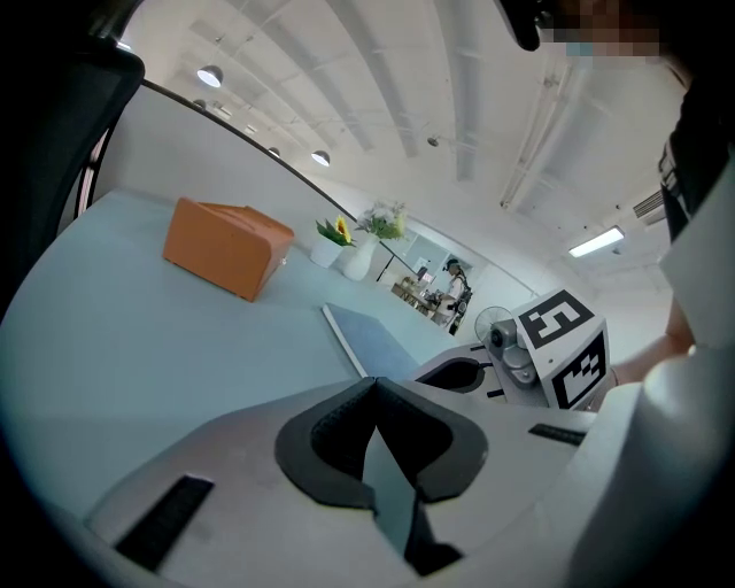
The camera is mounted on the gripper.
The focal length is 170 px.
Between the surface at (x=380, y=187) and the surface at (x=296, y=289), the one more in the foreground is the surface at (x=296, y=289).
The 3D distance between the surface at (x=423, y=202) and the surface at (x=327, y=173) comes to 3.14 meters.
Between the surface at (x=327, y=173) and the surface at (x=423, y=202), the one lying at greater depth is the surface at (x=327, y=173).
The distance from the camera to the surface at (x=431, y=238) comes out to 4.02 meters.
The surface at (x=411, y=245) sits 4.40 meters from the camera.
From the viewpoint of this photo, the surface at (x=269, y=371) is 0.13 meters away.
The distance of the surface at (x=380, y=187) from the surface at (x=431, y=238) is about 1.87 meters.
